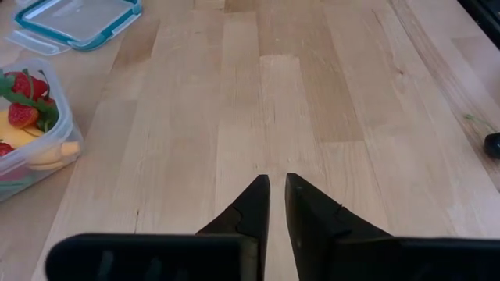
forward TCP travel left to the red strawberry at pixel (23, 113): 12.6 cm
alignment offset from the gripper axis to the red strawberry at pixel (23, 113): Left 21.9 cm, up 0.3 cm
